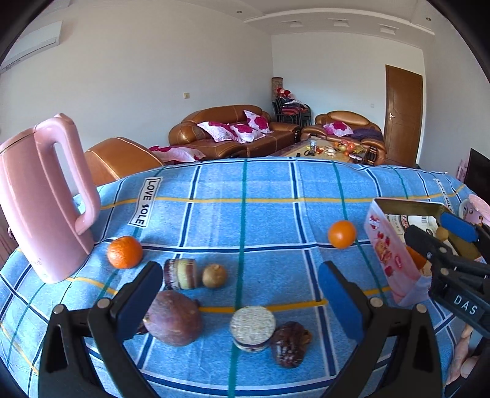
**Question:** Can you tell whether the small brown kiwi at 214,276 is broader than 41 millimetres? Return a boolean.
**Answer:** false

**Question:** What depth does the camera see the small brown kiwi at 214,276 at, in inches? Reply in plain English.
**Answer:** Relative to the camera, the small brown kiwi at 214,276 sits at a depth of 6.8 inches.

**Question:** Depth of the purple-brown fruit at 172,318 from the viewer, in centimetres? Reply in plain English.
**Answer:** Seen from the camera, the purple-brown fruit at 172,318 lies at a depth of 11.0 centimetres.

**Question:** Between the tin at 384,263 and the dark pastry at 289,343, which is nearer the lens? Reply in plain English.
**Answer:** The dark pastry at 289,343 and the tin at 384,263 differ in depth, and the closer of them is the dark pastry.

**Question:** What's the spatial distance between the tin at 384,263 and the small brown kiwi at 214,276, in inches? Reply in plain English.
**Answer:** The Euclidean distance from the tin at 384,263 to the small brown kiwi at 214,276 measures 7.8 inches.

